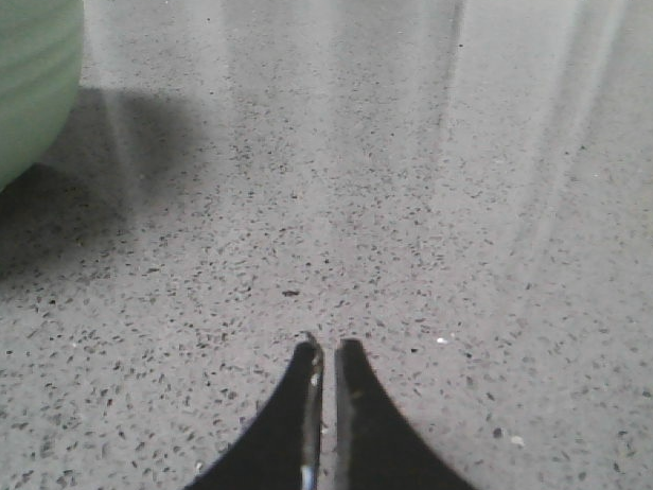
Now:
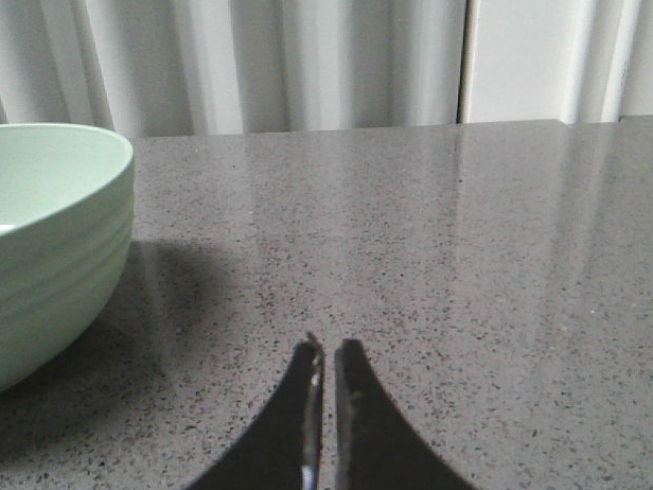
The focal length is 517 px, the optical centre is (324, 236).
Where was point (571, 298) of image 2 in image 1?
[574, 162]
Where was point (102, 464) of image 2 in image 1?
[53, 301]
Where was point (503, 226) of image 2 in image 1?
[504, 91]
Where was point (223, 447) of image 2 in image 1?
[189, 289]
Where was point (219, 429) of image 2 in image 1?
[186, 272]
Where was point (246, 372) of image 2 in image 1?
[217, 220]
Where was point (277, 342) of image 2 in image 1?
[252, 193]
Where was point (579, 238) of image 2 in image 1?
[585, 105]
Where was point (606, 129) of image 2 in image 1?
[619, 4]
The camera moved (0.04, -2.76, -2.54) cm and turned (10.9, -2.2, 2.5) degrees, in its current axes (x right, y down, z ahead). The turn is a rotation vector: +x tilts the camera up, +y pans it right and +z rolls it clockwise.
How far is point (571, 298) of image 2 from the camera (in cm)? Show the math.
In image 1: (574, 162)
Lens distortion: small
Without the rotation = (574, 162) rotated by (-10.9, 2.2, -2.5) degrees = (595, 249)
Parallax in y = 249 − 298 = -49 px
Pixels from centre = 249 − 236 = 13 px
Depth = (focal length × move down − pixels from centre × move ahead) / parallax = (517 × (-2.76) − 13 × (-2.54)) / (-49) = (-1426.92 − (-33.02)) / (-49) = -1393.9 / (-49) = 28.4 cm
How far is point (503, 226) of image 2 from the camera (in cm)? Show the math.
In image 1: (504, 91)
Lens distortion: small
Without the rotation = (504, 91) rotated by (-10.9, 2.2, -2.5) degrees = (515, 184)
Parallax in y = 184 − 226 = -42 px
Pixels from centre = 184 − 236 = -52 px
Depth = (focal length × move down − pixels from centre × move ahead) / parallax = (517 × (-2.76) − (-52) × (-2.54)) / (-42) = (-1426.92 − 132.08) / (-42) = -1559 / (-42) = 37.1 cm
